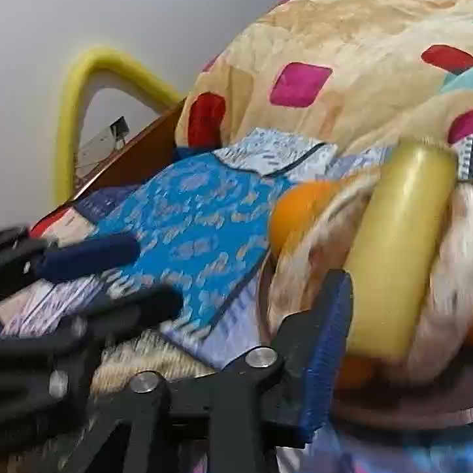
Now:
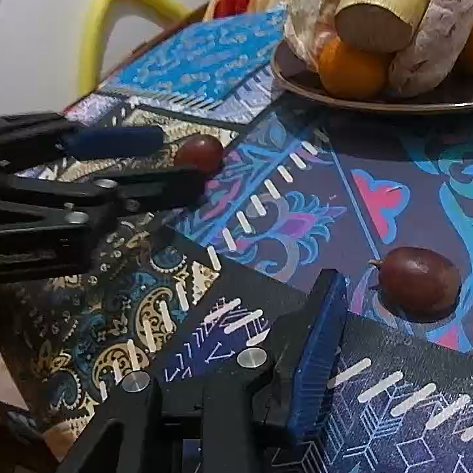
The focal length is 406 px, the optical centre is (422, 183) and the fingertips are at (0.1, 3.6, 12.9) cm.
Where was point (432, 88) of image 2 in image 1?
[427, 383]
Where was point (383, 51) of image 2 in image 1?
[377, 360]
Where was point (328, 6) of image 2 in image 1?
[311, 287]
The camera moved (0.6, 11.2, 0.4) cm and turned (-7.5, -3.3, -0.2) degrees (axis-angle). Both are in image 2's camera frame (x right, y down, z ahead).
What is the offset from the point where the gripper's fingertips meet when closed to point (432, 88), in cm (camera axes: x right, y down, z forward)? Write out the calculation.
In image 1: (427, 383)
Lens distortion: too large to triangulate
Depth ≈ 18.1 cm
Right of the camera = (x − centre x) × depth / focal length = (432 − 422) × 18.1 / 406 = 0.4 cm
Down from the camera = (y − centre y) × depth / focal length = (88 − 183) × 18.1 / 406 = -4.2 cm
From the fingertips = (right, down, depth) − fingertips = (0.4, -4.2, 18.1) − (0.1, 3.6, 12.9) = (0.3, -7.8, 5.2) cm
Between the fingers? no
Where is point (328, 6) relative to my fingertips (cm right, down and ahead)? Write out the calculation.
In image 1: (311, 287)
Lens distortion: too large to triangulate
Depth ≈ 18.7 cm
Right of the camera ≈ -4.7 cm
Down from the camera ≈ -8.9 cm
From the fingertips = (right, down, depth) − fingertips = (-4.7, -8.9, 18.7) − (0.1, 3.6, 12.9) = (-4.8, -12.5, 5.8) cm
Between the fingers? no
